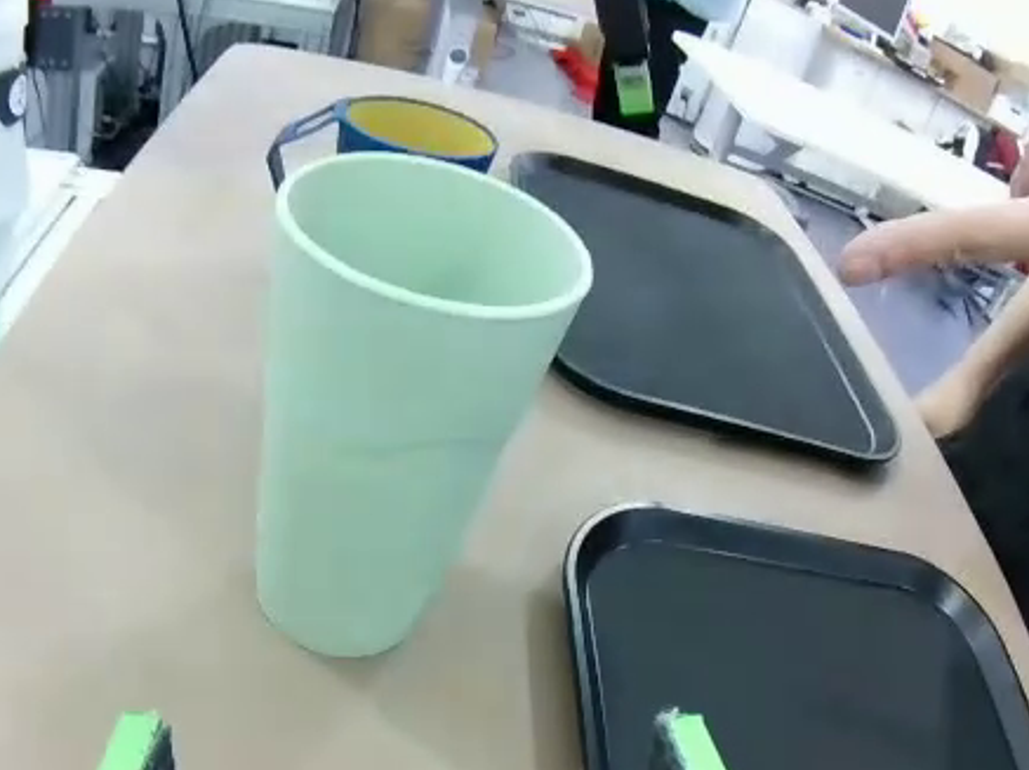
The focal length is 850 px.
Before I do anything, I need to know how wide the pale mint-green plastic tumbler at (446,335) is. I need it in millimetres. 72
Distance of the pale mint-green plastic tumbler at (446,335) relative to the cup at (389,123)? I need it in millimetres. 246
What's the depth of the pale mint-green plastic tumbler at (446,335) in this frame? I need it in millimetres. 199
